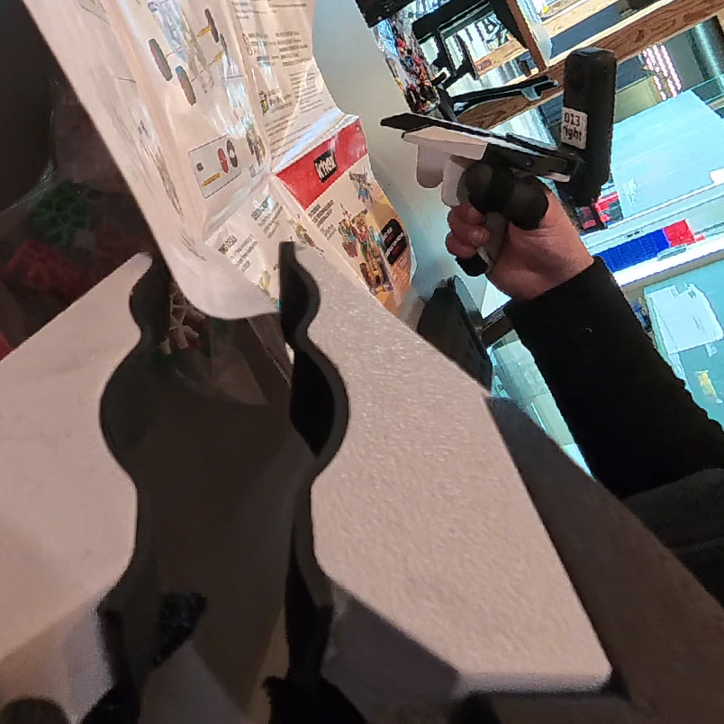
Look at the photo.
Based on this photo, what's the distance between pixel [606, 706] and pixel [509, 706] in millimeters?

8 mm.

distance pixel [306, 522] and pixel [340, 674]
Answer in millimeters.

15 mm.

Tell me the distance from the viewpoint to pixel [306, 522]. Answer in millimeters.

78 mm.

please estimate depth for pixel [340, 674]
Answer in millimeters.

75 mm.

